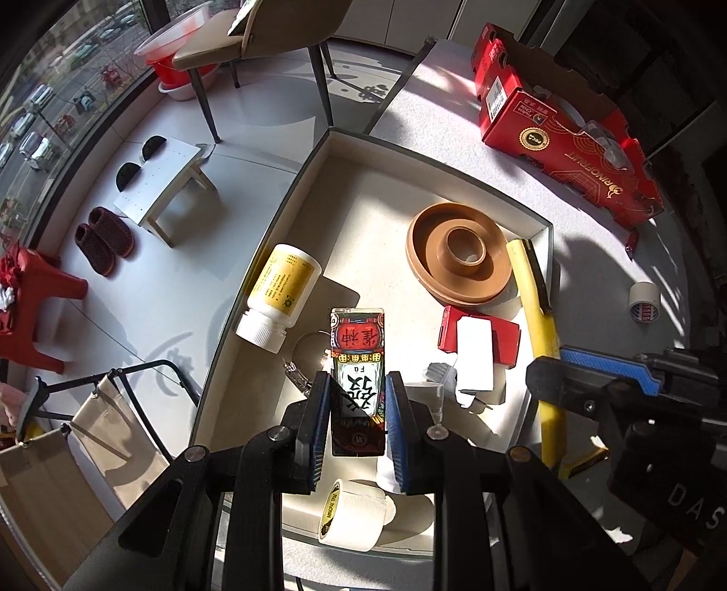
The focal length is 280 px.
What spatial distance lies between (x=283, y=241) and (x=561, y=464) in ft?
0.721

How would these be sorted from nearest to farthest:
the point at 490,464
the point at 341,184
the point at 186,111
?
the point at 490,464 < the point at 341,184 < the point at 186,111

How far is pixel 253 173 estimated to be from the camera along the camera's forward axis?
790 mm

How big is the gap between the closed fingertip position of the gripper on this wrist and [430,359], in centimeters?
8.0

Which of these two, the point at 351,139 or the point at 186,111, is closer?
the point at 351,139

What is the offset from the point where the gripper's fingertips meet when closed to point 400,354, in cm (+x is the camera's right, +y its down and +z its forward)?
(3.1, -0.4, 5.9)

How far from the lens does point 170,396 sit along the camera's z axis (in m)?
0.650

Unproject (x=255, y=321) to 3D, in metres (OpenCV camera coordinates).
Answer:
(-0.059, 0.006, 0.154)

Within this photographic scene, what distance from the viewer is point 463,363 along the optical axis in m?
0.171

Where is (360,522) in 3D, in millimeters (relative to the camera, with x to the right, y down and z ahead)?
(2, 121, 126)

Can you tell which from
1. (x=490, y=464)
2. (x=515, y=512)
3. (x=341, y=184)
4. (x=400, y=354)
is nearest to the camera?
(x=515, y=512)

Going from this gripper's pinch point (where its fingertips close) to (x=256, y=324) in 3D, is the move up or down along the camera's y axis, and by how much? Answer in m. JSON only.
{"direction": "up", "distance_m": 0.026}

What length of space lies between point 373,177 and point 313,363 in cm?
15.6

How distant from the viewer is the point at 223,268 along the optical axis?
72.5 centimetres

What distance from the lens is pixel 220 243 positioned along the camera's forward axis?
73.8cm

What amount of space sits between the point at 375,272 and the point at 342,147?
0.110m

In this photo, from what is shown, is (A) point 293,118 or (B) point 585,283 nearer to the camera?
(B) point 585,283

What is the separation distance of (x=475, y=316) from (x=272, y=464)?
17.0 centimetres

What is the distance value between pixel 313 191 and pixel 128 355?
0.842 m

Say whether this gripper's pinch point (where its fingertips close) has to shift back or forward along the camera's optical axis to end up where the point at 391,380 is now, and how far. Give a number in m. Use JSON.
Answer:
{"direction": "back", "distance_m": 0.020}

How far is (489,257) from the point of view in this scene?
0.656 ft

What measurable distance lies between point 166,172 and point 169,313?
1.334 ft

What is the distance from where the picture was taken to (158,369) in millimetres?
658

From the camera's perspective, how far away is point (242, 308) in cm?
15.8

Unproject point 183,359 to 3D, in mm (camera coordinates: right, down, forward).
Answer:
(-488, 140, 671)

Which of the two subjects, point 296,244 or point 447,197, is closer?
point 296,244

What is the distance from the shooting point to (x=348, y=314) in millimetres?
120
